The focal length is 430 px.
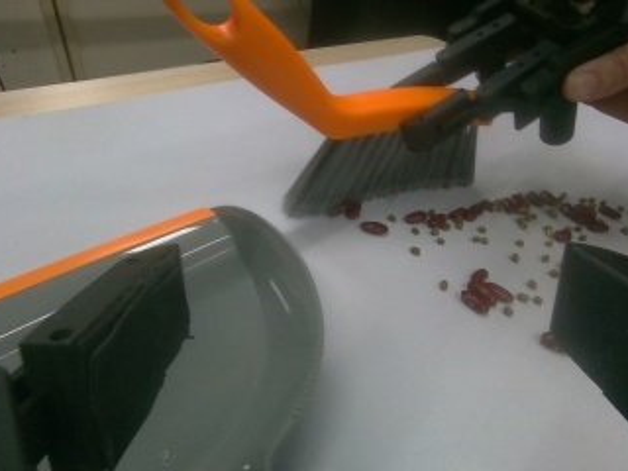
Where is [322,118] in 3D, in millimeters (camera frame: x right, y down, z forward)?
(5, -57, 210)

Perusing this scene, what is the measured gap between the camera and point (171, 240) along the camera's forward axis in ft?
0.745

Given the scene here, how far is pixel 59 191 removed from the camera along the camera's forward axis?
0.258 m

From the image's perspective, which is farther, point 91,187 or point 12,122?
point 12,122

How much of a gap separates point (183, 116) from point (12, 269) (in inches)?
7.04

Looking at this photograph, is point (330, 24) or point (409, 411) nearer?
point (409, 411)

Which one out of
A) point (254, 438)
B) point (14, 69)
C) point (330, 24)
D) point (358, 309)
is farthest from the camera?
point (330, 24)

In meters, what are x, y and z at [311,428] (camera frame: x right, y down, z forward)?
(-0.001, 0.075, 0.164)

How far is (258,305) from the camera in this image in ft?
0.671

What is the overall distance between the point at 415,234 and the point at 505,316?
7.1cm

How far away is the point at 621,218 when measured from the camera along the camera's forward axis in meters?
0.299

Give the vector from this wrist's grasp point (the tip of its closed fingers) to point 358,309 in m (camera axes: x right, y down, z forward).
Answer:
(0.009, 0.029, 0.099)

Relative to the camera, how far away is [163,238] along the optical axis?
8.99 inches

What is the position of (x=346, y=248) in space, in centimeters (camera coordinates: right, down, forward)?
(1.9, 0.7, 24.5)

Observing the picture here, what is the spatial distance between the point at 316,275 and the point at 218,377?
0.248ft

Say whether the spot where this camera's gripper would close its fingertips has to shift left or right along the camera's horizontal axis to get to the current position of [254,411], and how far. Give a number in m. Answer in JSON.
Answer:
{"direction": "left", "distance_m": 0.037}

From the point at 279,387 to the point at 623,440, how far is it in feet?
0.476

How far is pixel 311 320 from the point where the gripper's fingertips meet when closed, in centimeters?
6.2

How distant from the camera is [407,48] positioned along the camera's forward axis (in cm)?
61.3

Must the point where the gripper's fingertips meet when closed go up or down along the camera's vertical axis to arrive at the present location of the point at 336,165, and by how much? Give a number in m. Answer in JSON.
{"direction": "up", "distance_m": 0.049}

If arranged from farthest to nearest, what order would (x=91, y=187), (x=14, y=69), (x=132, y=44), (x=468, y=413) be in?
(x=132, y=44), (x=14, y=69), (x=91, y=187), (x=468, y=413)

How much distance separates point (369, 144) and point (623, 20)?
14.0 centimetres

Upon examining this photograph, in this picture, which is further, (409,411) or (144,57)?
(144,57)

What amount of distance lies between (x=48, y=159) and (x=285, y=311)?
20.1 centimetres

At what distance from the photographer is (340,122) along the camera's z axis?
0.216m

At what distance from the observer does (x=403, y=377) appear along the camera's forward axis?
185 mm

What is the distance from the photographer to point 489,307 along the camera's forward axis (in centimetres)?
21.9
